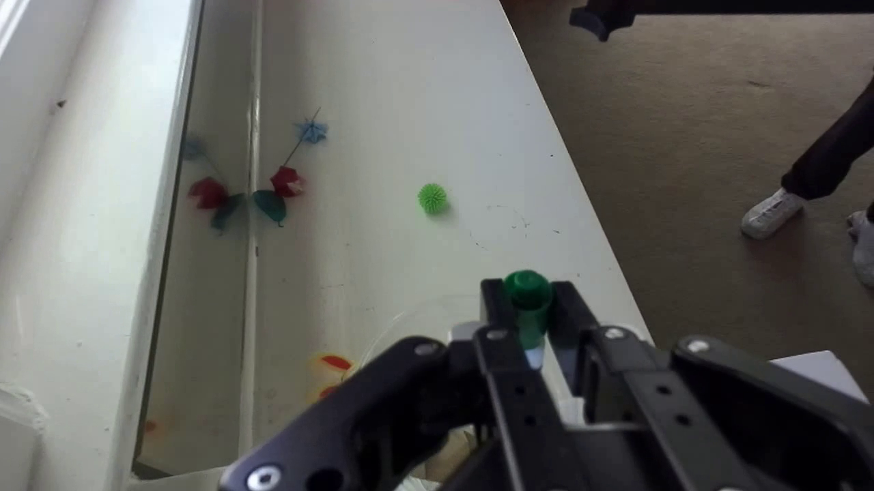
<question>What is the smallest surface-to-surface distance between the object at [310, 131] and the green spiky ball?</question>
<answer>about 19.4cm</answer>
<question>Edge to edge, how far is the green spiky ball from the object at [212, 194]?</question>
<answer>about 25.9cm</answer>
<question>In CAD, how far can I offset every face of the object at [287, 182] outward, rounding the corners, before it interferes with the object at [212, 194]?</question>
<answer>about 6.1cm</answer>
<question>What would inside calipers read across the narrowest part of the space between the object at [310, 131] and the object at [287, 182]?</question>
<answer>about 7.3cm</answer>
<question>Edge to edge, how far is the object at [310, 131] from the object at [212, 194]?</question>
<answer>about 13.5cm</answer>
